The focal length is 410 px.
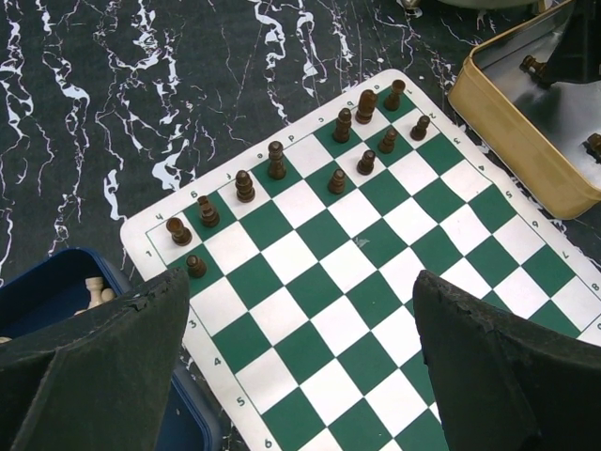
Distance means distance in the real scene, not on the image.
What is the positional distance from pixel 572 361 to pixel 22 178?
0.44m

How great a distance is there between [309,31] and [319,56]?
0.04 metres

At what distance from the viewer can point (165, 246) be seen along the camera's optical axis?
358 millimetres

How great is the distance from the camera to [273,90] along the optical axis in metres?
0.43

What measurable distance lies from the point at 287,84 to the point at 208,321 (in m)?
0.26

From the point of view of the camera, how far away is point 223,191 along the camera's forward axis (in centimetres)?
38.0

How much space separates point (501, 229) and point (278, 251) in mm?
209

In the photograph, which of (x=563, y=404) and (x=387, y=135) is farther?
(x=387, y=135)

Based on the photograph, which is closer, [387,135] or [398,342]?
[398,342]

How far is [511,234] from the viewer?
0.37 meters

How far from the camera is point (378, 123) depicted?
0.41 metres

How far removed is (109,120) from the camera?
1.330 feet

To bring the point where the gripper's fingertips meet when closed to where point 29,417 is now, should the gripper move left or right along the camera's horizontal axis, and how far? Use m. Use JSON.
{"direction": "left", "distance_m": 0.042}

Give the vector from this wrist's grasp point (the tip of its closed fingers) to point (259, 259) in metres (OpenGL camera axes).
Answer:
(-0.035, -0.011, -0.208)

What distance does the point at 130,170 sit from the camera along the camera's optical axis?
38.6cm

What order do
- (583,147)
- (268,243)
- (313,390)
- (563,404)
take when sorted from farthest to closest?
(583,147), (268,243), (313,390), (563,404)

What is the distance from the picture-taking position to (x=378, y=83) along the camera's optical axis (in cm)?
43.3

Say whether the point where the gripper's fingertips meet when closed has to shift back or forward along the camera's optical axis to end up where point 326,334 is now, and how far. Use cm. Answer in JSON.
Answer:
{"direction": "forward", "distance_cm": 18.6}

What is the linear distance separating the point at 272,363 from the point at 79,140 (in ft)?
0.93

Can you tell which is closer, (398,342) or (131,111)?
(398,342)

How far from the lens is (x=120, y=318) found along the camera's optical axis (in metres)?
0.10

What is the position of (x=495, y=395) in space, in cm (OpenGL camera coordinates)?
(4.1, -3.6, -8.4)

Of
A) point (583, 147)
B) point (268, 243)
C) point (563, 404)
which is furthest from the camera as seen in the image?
point (583, 147)

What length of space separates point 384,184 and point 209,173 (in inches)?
6.55

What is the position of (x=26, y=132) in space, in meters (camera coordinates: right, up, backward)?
(-0.268, 0.090, -0.397)

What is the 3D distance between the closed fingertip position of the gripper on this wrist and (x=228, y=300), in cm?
20.7

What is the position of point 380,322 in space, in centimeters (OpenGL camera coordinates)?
(6.8, -8.2, -34.0)
